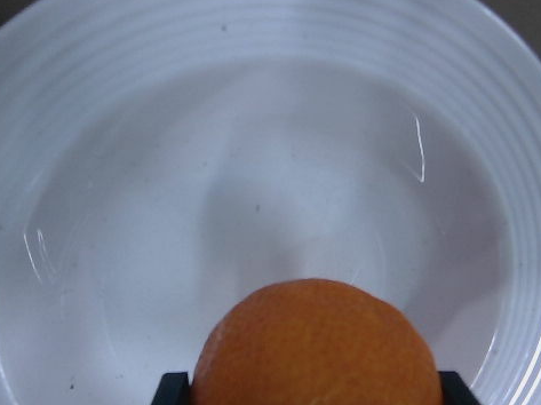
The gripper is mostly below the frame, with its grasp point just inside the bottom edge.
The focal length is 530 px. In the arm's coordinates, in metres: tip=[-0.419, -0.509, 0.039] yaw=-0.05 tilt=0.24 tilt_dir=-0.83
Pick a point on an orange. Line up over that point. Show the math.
Orange: at (316, 384)
Going straight down, the gripper lands at: (297, 374)
Offset right in the image ≈ -0.006 m (as if seen from straight overhead; perspective puts the point's pixel right of the landing spot)
Offset up in the image ≈ 0.029 m
Image right, in the arm's axes = (cos(yaw), sin(yaw)) = (cos(-0.05), sin(-0.05)) = (0.999, -0.050)
Image up, in the arm's axes = (-sin(yaw), cos(yaw)) = (0.050, 0.999)
Move = offset right · image right + offset up · image up = -0.006 · (0.999, -0.050) + 0.029 · (0.050, 0.999) = (-0.005, 0.029) m
New position = tip + move = (-0.419, -0.509) + (-0.005, 0.029) = (-0.424, -0.480) m
Distance to move = √((-0.005)² + 0.029²) = 0.029 m
Already lined up (within 0.02 m)? 0.029 ≥ 0.02, so no
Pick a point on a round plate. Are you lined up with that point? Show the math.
Round plate: at (222, 118)
Going straight down, the gripper lands at: (297, 374)
Offset right in the image ≈ -0.020 m
Offset up in the image ≈ 0.082 m
Image right, in the arm's axes = (cos(yaw), sin(yaw)) = (cos(-0.05), sin(-0.05)) = (0.999, -0.050)
Image up, in the arm's axes = (-sin(yaw), cos(yaw)) = (0.050, 0.999)
Move = offset right · image right + offset up · image up = -0.020 · (0.999, -0.050) + 0.082 · (0.050, 0.999) = (-0.016, 0.083) m
New position = tip + move = (-0.419, -0.509) + (-0.016, 0.083) = (-0.435, -0.426) m
Distance to move = √((-0.016)² + 0.083²) = 0.085 m
Lined up (within 0.02 m)? 0.085 ≥ 0.02, so no
